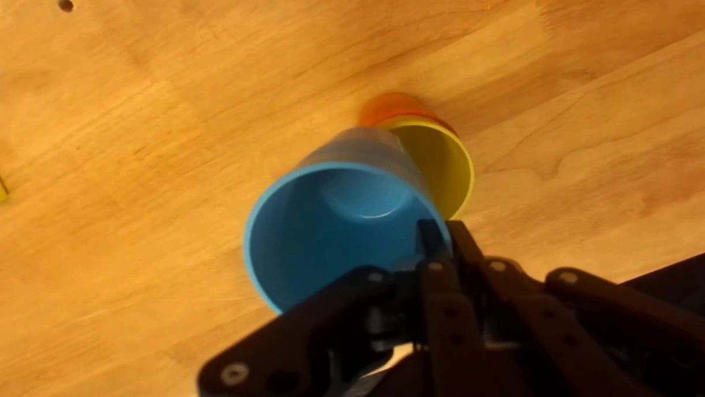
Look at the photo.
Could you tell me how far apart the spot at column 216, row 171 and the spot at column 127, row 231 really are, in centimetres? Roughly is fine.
11 centimeters
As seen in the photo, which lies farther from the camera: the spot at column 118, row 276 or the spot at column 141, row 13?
the spot at column 118, row 276
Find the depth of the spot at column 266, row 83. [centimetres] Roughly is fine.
33 centimeters
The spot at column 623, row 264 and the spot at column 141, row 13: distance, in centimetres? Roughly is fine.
47 centimeters
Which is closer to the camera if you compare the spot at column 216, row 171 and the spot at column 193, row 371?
the spot at column 216, row 171
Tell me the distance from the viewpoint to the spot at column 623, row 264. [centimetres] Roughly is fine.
42 centimeters
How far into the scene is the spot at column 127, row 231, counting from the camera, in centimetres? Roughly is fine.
39 centimeters
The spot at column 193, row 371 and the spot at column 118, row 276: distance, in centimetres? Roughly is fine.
14 centimeters
